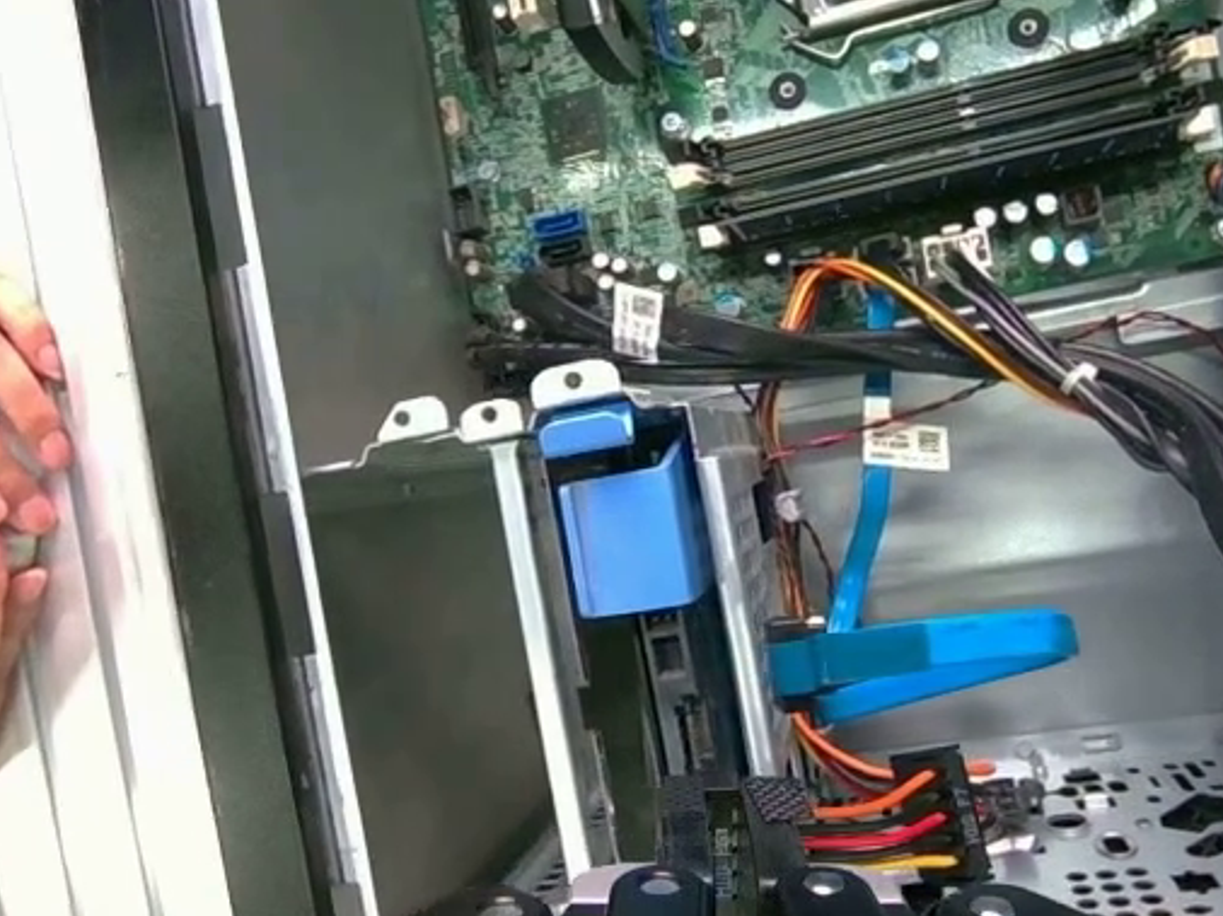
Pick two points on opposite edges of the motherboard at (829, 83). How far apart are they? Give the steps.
Actual size ≈ 24.9 cm
Edges: (439, 94), (1217, 73)
Apparent size = √((1217 − 439)² + (94 − 73)²) = 778 px
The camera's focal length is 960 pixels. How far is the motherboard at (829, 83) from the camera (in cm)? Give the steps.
Depth = focal length × actual size ÷ apparent size = 960 × 24.9 ÷ 778 = 30.7 cm
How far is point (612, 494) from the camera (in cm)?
18.0
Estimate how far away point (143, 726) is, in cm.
39.4
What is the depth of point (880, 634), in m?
0.207
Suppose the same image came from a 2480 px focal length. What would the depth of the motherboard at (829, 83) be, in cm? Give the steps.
Depth = focal length × actual size ÷ apparent size = 2480 × 24.9 ÷ 778 = 79.4 cm
